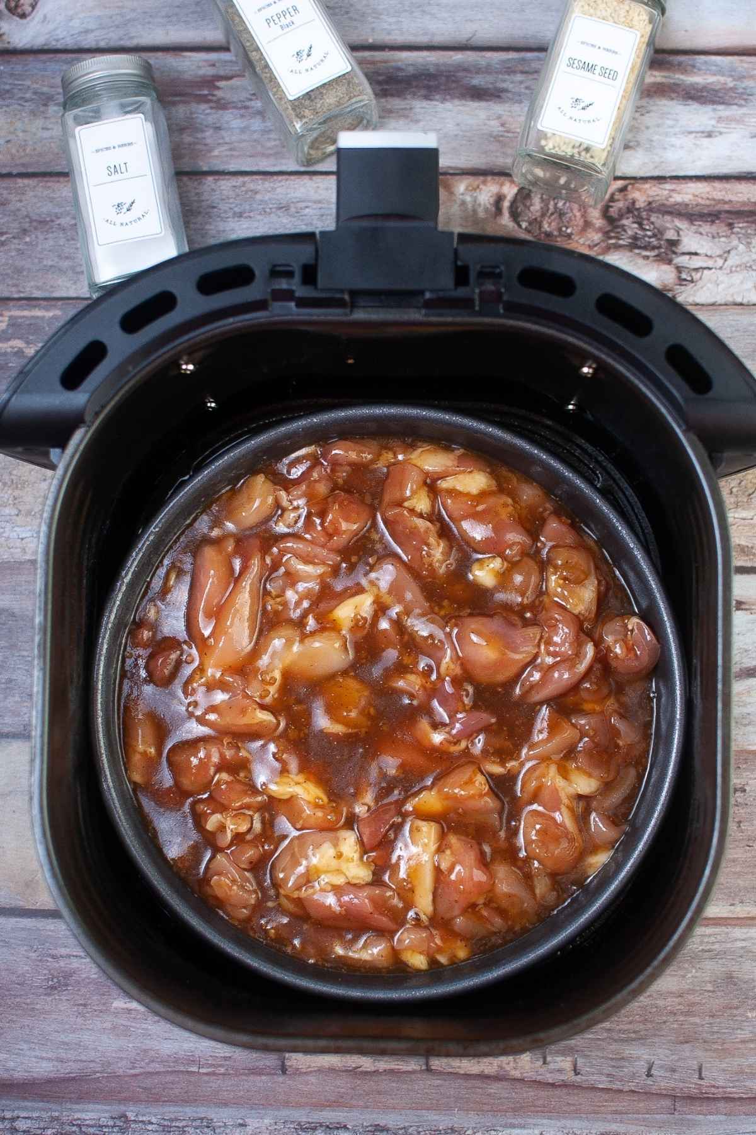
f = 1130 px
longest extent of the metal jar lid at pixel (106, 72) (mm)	39
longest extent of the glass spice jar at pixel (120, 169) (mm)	94
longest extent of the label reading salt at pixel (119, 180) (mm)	52
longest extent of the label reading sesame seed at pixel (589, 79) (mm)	52
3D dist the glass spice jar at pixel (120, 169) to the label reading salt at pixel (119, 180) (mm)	5
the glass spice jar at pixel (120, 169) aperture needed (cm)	4.3
